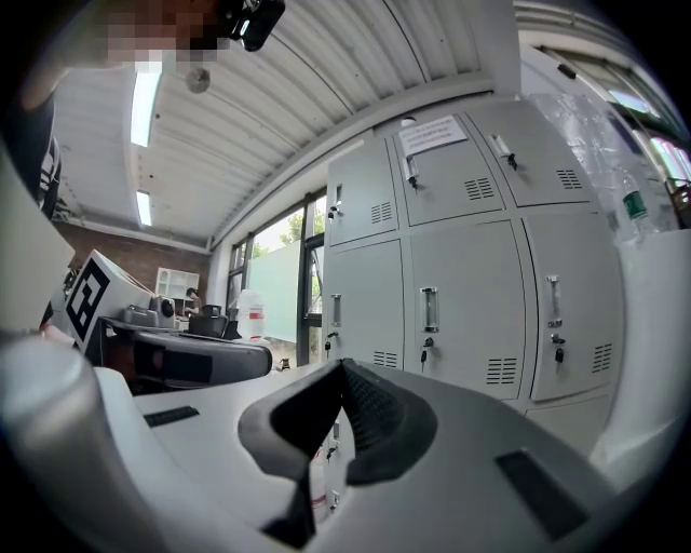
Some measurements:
Is the spot at (322, 156) nearer to the camera than the spot at (287, 268), or the other way round? -> spot at (322, 156)
What's the distance to the spot at (339, 246) from the camera position? Give it in m. Number only. -> 0.57
Compare the depth of the spot at (335, 156) and the spot at (206, 269); which is closer to the camera? -> spot at (335, 156)
From where this photo was taken, how far away is the spot at (485, 354)? Give it in m. Number only. -> 0.28
